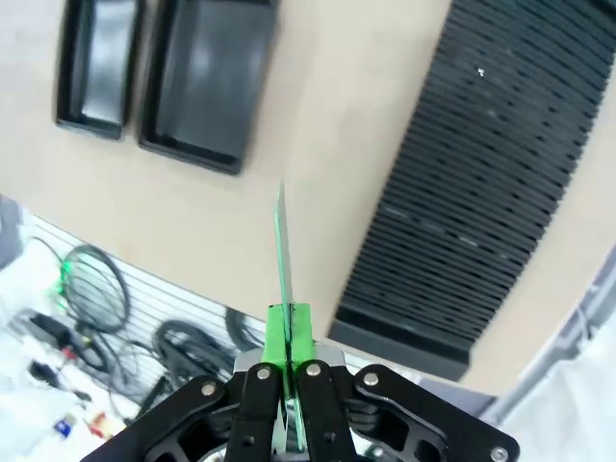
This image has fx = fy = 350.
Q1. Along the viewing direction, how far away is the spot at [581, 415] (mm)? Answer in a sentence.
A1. I'd say 1003 millimeters.

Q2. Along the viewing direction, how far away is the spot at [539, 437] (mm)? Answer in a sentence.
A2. I'd say 1137 millimeters.

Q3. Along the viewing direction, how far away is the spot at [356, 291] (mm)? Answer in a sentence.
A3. I'd say 388 millimeters.

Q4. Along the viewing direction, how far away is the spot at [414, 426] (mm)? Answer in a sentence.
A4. I'd say 82 millimeters.

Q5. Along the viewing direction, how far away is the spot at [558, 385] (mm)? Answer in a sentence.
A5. I'd say 1214 millimeters.

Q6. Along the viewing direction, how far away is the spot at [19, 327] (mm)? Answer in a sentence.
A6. I'd say 935 millimeters.

